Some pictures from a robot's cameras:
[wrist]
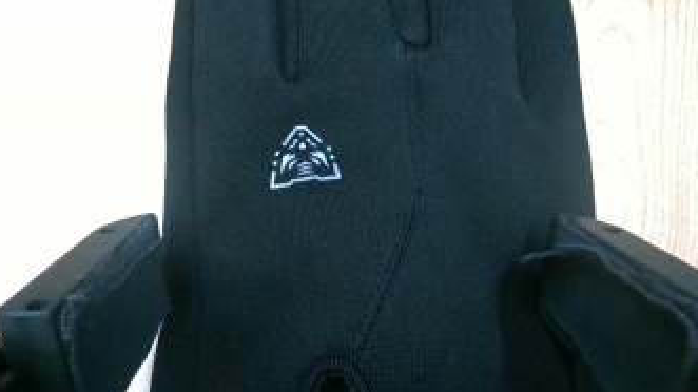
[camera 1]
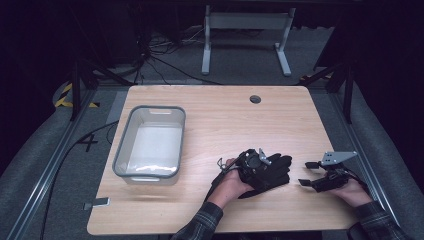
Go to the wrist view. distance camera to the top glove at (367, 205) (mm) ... 100
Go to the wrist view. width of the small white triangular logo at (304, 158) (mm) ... 13
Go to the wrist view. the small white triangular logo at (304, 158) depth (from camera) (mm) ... 104
